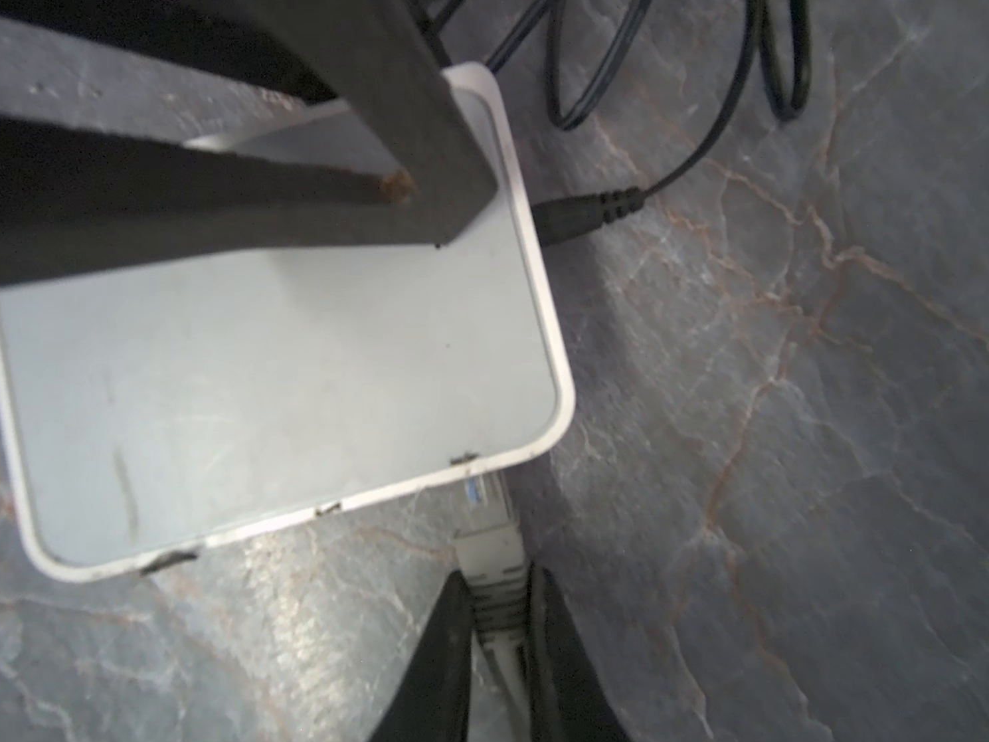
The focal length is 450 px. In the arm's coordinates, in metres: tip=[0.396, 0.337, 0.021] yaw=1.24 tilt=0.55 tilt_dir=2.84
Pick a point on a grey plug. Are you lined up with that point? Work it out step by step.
Grey plug: pixel (489, 544)
Spot straight below the gripper: (491, 594)
Error right in the picture ≈ 0.000 m
Error up in the picture ≈ 0.013 m
Picture right, in the arm's axes = (cos(yaw), sin(yaw)) = (cos(1.24), sin(1.24)) = (0.325, 0.946)
Picture up, in the arm's axes = (-sin(yaw), cos(yaw)) = (-0.946, 0.325)
Move = error right · picture right + error up · picture up = 0.000 · (0.325, 0.946) + 0.013 · (-0.946, 0.325) = (-0.012, 0.004) m
New position = tip + move = (0.396, 0.337) + (-0.012, 0.004) = (0.384, 0.341) m
Length of the move = √((-0.012)² + 0.004²) = 0.013 m
Lined up (within 0.02 m)? 0.013 < 0.02, so yes
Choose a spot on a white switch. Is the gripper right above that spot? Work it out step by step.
White switch: pixel (265, 383)
Spot straight below the gripper: (491, 594)
Error right in the picture ≈ -0.042 m
Error up in the picture ≈ 0.042 m
Picture right, in the arm's axes = (cos(yaw), sin(yaw)) = (cos(1.24), sin(1.24)) = (0.325, 0.946)
Picture up, in the arm's axes = (-sin(yaw), cos(yaw)) = (-0.946, 0.325)
Move = error right · picture right + error up · picture up = -0.042 · (0.325, 0.946) + 0.042 · (-0.946, 0.325) = (-0.053, -0.026) m
New position = tip + move = (0.396, 0.337) + (-0.053, -0.026) = (0.343, 0.311) m
Length of the move = √((-0.053)² + (-0.026)²) = 0.059 m
Lined up (within 0.02 m)? 0.059 ≥ 0.02, so no
